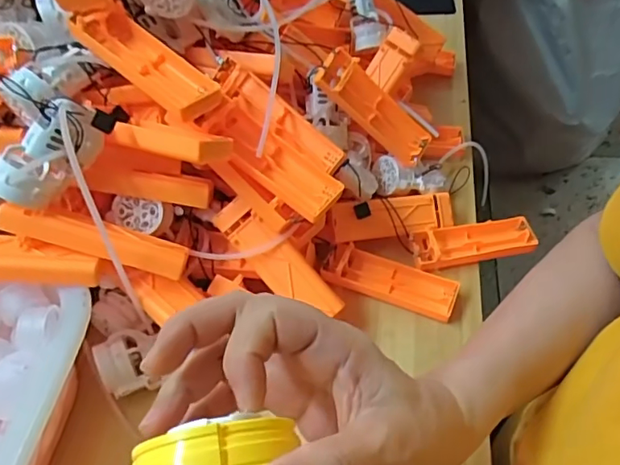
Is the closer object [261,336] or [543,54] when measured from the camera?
[261,336]

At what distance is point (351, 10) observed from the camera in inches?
18.92

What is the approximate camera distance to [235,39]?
1.359 feet

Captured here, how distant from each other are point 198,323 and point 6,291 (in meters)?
0.188

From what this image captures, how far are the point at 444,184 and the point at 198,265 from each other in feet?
0.739

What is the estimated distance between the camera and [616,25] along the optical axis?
3.743 feet

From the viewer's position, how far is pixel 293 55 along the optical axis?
42.7cm

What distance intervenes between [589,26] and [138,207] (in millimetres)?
1139

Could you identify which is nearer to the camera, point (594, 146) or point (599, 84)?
point (599, 84)

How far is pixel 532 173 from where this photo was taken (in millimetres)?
1391

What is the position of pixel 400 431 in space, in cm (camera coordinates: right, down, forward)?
(3.6, 7.8, 20.3)

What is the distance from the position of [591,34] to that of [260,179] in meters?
1.104

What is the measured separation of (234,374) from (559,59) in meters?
1.220

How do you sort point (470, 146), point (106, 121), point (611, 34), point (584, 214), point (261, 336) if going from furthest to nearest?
1. point (584, 214)
2. point (611, 34)
3. point (470, 146)
4. point (106, 121)
5. point (261, 336)

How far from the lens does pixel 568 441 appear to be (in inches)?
10.11

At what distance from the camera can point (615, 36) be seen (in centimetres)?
115.4

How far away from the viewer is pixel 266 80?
40.3cm

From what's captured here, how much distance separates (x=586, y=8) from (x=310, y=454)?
48.98 inches

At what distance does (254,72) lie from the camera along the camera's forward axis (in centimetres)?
40.1

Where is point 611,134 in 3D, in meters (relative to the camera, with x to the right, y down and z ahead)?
(0.901, -0.293, 1.506)

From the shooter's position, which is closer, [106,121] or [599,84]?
[106,121]

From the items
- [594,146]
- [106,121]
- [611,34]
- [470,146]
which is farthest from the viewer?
[594,146]

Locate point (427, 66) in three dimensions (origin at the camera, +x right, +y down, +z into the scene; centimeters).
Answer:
(13.0, -18.0, 57.7)
